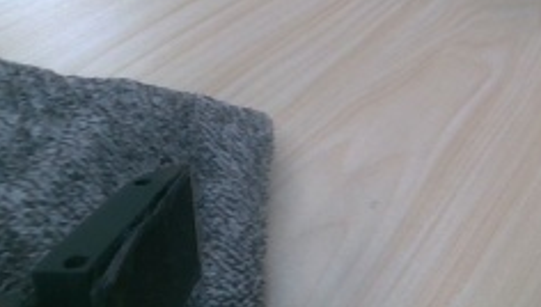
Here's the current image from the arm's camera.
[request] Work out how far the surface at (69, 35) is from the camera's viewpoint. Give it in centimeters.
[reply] Maybe 24.3 centimeters.
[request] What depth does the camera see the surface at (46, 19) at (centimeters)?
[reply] Its depth is about 24.8 centimeters.
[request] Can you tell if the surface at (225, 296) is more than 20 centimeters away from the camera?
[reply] no
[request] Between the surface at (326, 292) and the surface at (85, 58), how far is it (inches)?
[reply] That's roughly 5.9 inches.
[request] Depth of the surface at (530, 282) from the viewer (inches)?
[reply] Roughly 6.8 inches from the viewpoint.
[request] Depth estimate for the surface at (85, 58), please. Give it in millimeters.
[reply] The depth is 235 millimeters.
